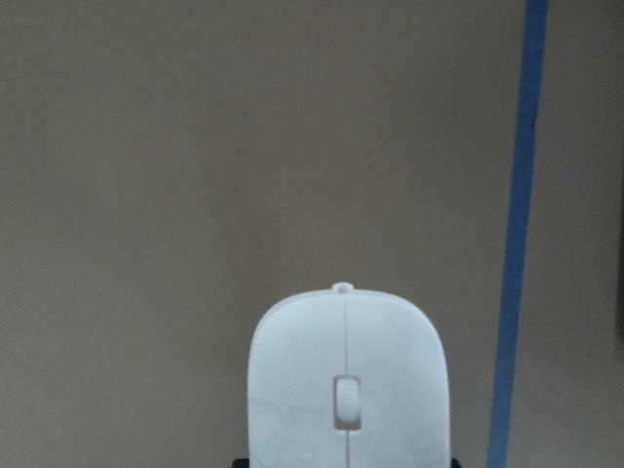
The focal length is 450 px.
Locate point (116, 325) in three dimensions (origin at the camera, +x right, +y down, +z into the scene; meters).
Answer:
(-0.091, 0.042, 0.211)

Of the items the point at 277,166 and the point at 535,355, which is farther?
the point at 535,355

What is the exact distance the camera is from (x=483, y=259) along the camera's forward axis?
217mm

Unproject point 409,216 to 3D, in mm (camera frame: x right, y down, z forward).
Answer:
(45, -9, 211)

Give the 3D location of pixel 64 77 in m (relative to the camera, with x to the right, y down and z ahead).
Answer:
(-0.103, -0.066, 0.189)

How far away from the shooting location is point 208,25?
0.618ft

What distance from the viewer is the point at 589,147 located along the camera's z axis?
210 mm

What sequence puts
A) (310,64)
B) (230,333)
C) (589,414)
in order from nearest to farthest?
(310,64) → (230,333) → (589,414)

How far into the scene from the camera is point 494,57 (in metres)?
0.199

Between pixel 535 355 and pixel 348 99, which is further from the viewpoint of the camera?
pixel 535 355

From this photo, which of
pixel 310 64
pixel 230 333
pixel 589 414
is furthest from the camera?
pixel 589 414

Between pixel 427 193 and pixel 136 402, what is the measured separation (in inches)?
6.71

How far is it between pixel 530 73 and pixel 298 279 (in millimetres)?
140

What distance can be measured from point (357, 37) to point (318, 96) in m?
0.029

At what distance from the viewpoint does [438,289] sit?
218 millimetres

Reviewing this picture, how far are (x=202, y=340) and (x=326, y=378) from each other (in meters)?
0.110

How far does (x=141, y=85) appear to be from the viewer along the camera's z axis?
0.191 m

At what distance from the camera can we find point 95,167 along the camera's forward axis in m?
0.197

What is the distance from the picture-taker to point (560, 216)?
8.48 inches

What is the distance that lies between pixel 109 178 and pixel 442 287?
160 millimetres

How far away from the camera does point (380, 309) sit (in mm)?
123

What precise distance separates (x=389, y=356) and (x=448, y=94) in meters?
0.130
